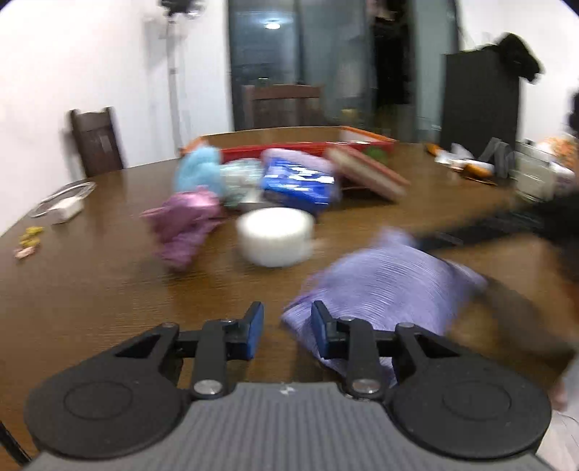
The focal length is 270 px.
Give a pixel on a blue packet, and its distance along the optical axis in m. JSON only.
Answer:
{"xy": [299, 185], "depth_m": 0.295}

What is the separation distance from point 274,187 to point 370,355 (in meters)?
0.236

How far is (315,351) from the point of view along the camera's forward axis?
145 millimetres

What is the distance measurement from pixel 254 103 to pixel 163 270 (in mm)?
1244

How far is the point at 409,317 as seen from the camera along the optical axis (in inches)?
5.61

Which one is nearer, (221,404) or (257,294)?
(221,404)

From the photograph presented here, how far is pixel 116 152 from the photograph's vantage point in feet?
3.119

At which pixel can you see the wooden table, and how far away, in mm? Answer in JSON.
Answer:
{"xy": [94, 275], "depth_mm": 218}

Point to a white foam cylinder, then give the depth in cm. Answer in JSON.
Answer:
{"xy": [275, 237], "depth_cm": 21.5}

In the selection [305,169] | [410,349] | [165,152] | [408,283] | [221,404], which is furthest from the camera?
[165,152]

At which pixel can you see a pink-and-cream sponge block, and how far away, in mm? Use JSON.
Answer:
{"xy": [369, 172], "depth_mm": 320}

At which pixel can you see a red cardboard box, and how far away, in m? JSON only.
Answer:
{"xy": [300, 147], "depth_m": 0.364}

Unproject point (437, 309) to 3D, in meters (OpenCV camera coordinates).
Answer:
(0.095, 0.043, 0.149)

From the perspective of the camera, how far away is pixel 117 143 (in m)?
0.961

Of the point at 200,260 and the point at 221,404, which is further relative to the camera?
the point at 200,260

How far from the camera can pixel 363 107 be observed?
2.087 m

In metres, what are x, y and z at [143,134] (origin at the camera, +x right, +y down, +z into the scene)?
(-0.956, -0.716, 1.509)

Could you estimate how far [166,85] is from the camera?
1.567 metres

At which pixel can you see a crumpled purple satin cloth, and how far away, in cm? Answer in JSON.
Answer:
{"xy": [185, 225], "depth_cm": 20.4}

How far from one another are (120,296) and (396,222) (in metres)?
0.290

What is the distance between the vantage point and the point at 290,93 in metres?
1.212

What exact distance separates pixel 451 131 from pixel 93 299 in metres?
0.869

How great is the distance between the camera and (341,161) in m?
0.314
